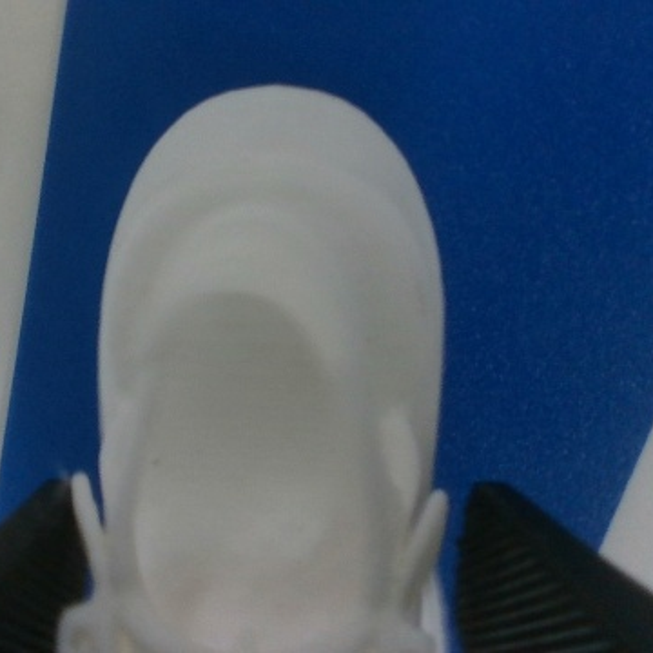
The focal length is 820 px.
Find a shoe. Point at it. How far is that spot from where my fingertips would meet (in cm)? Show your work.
Where the fingertips would meet: pixel (269, 543), depth ~ 11.9 cm
Shoe: pixel (267, 363), depth ~ 13.8 cm
Ahead = object depth - fingertip depth = 13.8 - 11.9 = 1.9 cm
Right of the fingertips ~ 0.1 cm
Down from the fingertips ~ -2.5 cm
Total distance = sqrt(ahead**2 + right**2 + down**2) = sqrt(1.9**2 + 0.1**2 + (-2.5)**2) = 3.1 cm
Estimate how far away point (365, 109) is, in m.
0.145
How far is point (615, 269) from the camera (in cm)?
14.1
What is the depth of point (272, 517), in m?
0.138
